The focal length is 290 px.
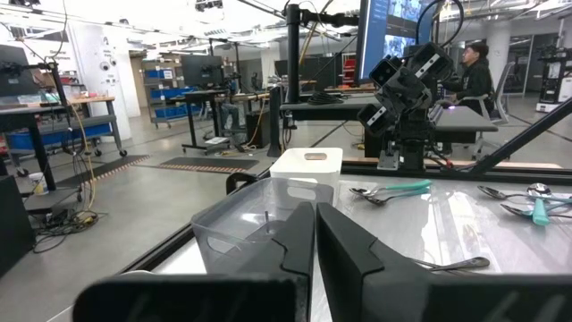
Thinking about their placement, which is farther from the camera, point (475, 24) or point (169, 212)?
point (475, 24)

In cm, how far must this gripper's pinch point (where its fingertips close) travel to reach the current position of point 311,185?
38.7

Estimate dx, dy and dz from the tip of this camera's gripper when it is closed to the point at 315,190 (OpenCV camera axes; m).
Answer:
(0.036, 0.027, 0.378)

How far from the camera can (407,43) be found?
1144mm

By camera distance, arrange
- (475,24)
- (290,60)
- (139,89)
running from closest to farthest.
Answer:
(290,60) → (475,24) → (139,89)

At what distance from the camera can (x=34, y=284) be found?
1748 mm

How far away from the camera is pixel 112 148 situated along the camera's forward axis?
16.323ft

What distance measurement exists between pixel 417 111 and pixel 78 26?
20.387 ft

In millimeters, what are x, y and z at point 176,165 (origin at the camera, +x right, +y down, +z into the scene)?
(-1553, 35, 4007)

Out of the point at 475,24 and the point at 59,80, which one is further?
the point at 475,24

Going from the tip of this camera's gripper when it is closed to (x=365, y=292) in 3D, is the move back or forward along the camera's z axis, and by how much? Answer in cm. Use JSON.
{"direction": "back", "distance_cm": 5.2}

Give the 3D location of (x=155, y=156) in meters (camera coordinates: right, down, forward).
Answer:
(-2.080, -0.101, 4.527)

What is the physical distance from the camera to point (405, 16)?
106.4cm

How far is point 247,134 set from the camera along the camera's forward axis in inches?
186.47

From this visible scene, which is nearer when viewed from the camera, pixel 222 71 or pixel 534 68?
pixel 222 71

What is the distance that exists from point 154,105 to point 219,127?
79.62 inches

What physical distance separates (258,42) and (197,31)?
4.059ft

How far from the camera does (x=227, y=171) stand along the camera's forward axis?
143.40 inches

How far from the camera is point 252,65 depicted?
561.8 centimetres

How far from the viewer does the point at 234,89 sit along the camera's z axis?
16.385 feet

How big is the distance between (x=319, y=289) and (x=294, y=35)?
1065 millimetres

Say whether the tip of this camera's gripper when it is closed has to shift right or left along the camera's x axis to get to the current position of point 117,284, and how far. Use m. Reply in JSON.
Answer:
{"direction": "left", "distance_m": 0.031}

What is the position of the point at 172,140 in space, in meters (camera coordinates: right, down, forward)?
(-2.174, -0.420, 5.390)

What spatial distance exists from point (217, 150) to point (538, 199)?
14.578 feet

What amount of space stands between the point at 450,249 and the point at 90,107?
5440 mm

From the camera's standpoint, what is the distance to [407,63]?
1.849ft

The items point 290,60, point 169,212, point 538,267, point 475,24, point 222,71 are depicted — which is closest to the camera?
point 538,267
